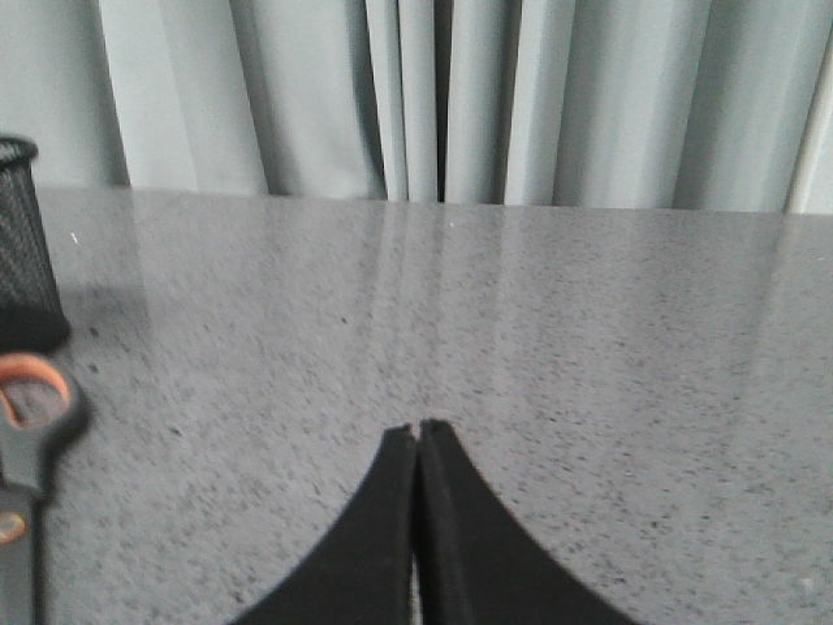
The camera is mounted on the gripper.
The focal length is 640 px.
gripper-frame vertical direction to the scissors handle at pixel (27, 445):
down
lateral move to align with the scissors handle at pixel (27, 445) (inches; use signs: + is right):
-5.9
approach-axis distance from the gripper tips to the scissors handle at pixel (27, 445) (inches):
4.5
